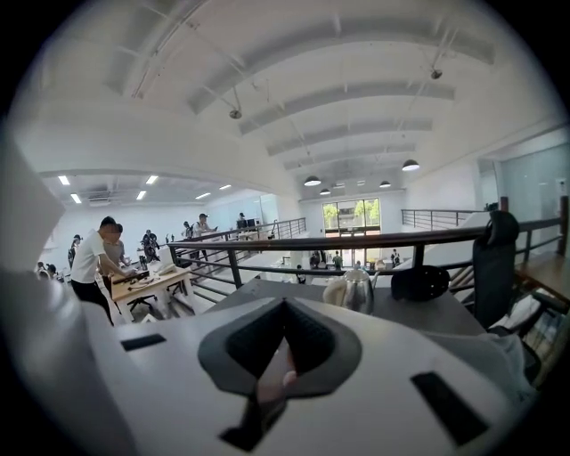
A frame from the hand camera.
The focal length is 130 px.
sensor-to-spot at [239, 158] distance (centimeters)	328
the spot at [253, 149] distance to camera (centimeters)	382
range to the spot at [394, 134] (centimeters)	309
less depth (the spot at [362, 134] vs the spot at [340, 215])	spot at [362, 134]
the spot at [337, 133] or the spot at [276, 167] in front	spot at [337, 133]
